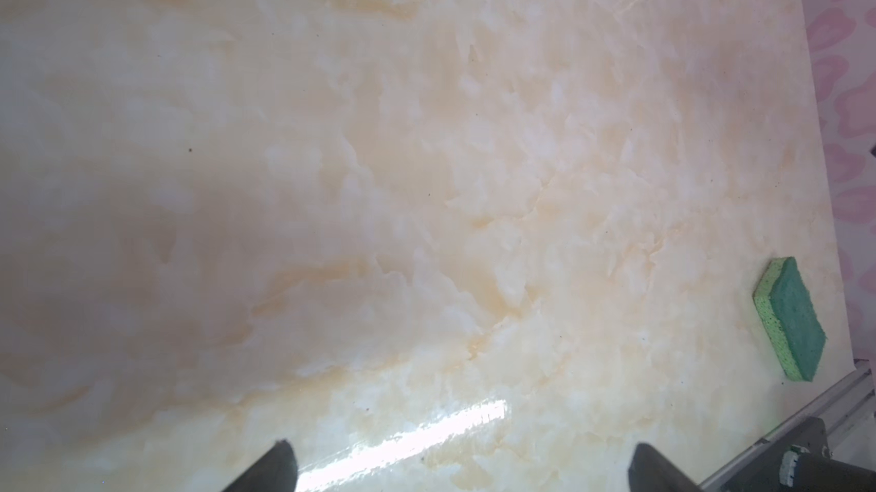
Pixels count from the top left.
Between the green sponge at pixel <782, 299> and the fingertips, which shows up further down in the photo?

The fingertips are further down in the photo.

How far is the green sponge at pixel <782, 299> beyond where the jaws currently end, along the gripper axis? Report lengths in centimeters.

Still 25.7 cm.

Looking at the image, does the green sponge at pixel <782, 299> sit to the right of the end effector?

yep

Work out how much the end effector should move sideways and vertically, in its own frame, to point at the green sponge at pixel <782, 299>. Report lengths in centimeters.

It's 35.0 cm right and 11.4 cm down.

